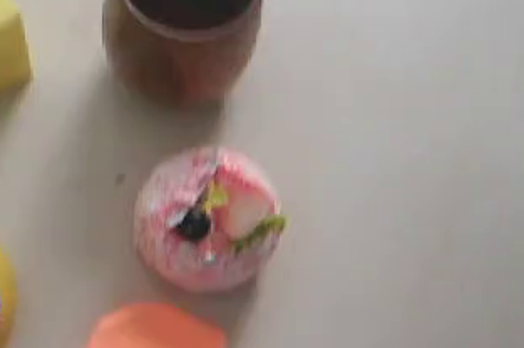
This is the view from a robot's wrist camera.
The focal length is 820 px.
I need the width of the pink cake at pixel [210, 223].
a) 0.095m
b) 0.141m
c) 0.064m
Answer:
c) 0.064m
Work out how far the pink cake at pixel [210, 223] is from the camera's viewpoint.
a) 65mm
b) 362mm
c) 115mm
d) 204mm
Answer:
b) 362mm
